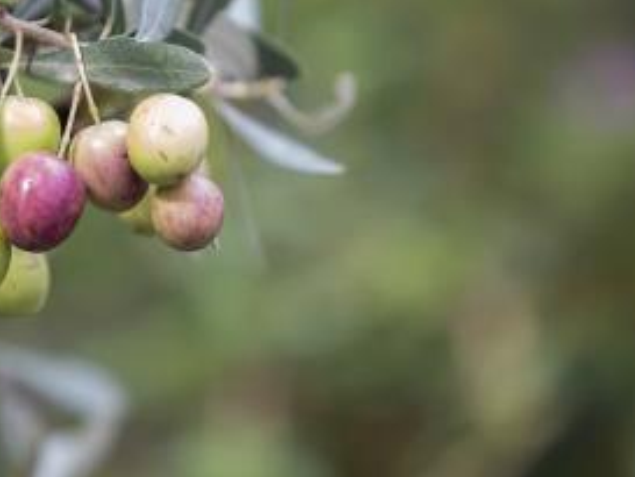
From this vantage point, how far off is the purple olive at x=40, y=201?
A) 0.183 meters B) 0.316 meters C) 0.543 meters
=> C) 0.543 meters
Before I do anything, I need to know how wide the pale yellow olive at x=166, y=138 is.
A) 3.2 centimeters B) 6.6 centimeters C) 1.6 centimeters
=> C) 1.6 centimeters
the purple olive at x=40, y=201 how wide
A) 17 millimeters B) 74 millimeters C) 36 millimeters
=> A) 17 millimeters
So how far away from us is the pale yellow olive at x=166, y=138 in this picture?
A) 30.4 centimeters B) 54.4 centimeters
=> B) 54.4 centimeters
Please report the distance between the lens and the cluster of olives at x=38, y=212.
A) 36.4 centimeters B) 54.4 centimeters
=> B) 54.4 centimeters
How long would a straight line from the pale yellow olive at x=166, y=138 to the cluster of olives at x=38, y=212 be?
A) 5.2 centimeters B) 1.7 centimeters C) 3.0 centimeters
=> C) 3.0 centimeters
